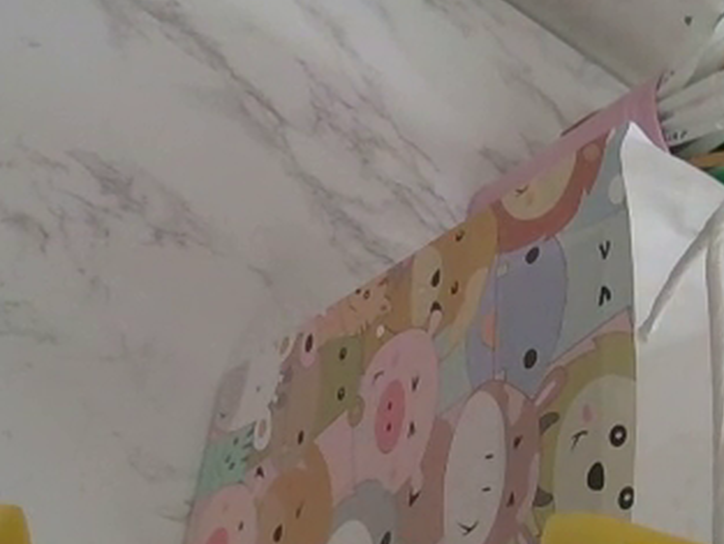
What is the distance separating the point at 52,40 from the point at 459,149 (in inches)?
11.63

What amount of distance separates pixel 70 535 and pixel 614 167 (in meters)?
0.281

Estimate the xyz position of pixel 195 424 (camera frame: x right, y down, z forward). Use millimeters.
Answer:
(-85, 77, 451)

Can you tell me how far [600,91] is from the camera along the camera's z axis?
79.4cm

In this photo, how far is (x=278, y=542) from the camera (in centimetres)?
35.5

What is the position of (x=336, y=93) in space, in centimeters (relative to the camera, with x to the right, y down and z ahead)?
(-1.8, -11.8, 60.1)

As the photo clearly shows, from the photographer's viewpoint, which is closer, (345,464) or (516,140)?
(345,464)

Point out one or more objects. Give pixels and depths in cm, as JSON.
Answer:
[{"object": "cartoon-printed bag", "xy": [468, 489], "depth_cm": 26.9}]

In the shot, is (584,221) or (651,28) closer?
(584,221)

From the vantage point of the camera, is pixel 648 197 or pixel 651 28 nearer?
pixel 648 197

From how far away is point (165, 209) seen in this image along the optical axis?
0.489 m

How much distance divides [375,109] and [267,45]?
0.287 ft

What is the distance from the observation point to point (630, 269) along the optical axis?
246mm

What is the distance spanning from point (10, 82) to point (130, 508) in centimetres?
22.9

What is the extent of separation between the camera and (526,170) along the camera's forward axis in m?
0.603

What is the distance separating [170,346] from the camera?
0.460 meters

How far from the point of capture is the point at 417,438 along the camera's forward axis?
30.2cm

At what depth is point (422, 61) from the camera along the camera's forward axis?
0.667 meters
